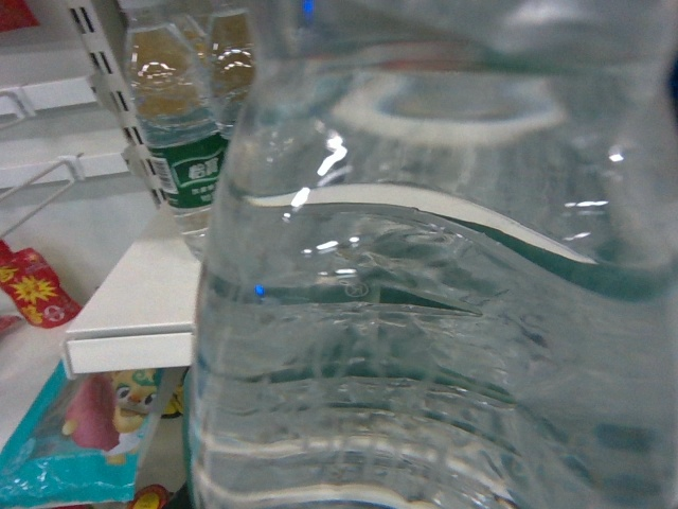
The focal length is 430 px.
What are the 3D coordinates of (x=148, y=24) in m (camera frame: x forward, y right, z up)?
(0.291, -0.137, 0.166)

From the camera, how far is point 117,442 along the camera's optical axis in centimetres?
49.3

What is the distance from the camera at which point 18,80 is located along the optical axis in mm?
548

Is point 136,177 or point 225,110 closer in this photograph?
point 225,110

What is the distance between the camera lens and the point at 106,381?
21.86 inches

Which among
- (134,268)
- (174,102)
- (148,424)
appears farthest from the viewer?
(148,424)

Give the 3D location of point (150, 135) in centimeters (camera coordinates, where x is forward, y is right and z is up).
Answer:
(32.2, -15.0, 9.9)

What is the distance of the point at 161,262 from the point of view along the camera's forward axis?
41.1 cm

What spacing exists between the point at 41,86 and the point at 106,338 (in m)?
0.389

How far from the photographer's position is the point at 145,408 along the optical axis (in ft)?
1.750

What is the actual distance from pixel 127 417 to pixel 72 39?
47.7 cm

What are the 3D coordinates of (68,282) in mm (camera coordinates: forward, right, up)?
(744, -493, -31)

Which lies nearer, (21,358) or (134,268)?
(134,268)

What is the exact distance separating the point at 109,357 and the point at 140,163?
0.380 meters

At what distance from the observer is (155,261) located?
0.414 meters

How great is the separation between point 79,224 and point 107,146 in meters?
0.155

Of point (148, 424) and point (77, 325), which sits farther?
point (148, 424)

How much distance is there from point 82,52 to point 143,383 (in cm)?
43.5

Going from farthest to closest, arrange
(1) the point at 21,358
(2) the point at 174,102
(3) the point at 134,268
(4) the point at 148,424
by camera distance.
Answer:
(1) the point at 21,358, (4) the point at 148,424, (3) the point at 134,268, (2) the point at 174,102

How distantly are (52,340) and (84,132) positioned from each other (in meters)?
0.359

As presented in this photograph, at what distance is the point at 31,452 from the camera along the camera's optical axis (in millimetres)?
498

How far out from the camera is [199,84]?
0.314 meters

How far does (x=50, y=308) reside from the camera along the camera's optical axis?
2.350ft
